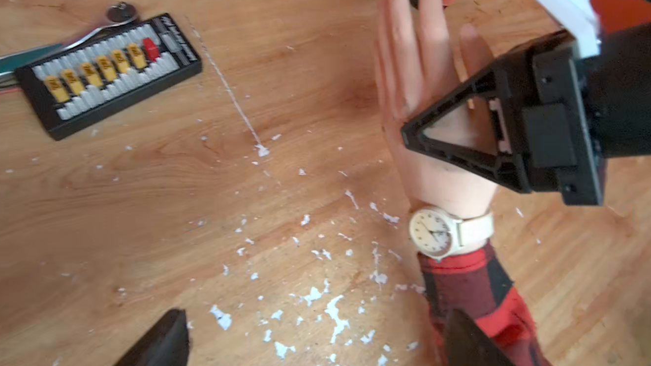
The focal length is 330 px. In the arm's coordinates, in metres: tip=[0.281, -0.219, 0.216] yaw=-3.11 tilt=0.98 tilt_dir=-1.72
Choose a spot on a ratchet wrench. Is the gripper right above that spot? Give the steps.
Ratchet wrench: at (92, 35)
Going straight down, the gripper lands at: (250, 326)
Error right in the picture ≈ -0.175 m
Error up in the picture ≈ 0.237 m
Picture right, in the arm's axes = (cos(yaw), sin(yaw)) = (cos(-3.11), sin(-3.11)) = (-1.000, -0.032)
Picture up, in the arm's axes = (-sin(yaw), cos(yaw)) = (0.032, -1.000)
Move = error right × picture right + error up × picture up = -0.175 × (-1.000, -0.032) + 0.237 × (0.032, -1.000) = (0.183, -0.231) m
Goal = tip + move = (0.281, -0.219) + (0.183, -0.231) = (0.464, -0.450) m
Length of the move = √(0.183² + (-0.231)²) = 0.295 m
Lined up (within 0.02 m)? 0.295 ≥ 0.02, so no
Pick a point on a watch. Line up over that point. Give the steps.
Watch: at (431, 232)
Going straight down, the gripper lands at: (250, 326)
Error right in the picture ≈ 0.118 m
Error up in the picture ≈ 0.056 m
Picture right, in the arm's axes = (cos(yaw), sin(yaw)) = (cos(-3.11), sin(-3.11)) = (-1.000, -0.032)
Picture up, in the arm's axes = (-sin(yaw), cos(yaw)) = (0.032, -1.000)
Move = error right × picture right + error up × picture up = 0.118 × (-1.000, -0.032) + 0.056 × (0.032, -1.000) = (-0.116, -0.060) m
Goal = tip + move = (0.281, -0.219) + (-0.116, -0.060) = (0.165, -0.279) m
Length of the move = √((-0.116)² + (-0.060)²) = 0.131 m
Lined up already (within 0.02 m)? 0.131 ≥ 0.02, so no
